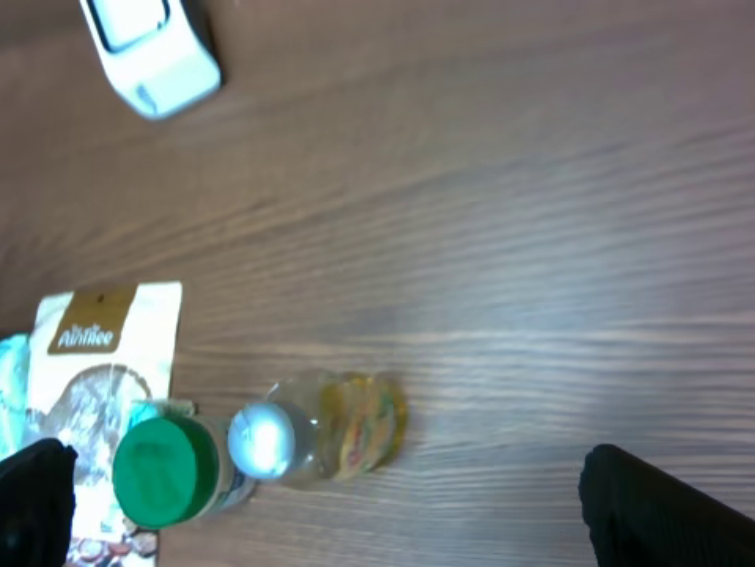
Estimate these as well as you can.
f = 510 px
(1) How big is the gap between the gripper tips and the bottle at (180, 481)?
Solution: 9.9 in
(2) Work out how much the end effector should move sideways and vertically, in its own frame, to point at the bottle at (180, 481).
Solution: left 3.9 in and down 6.7 in
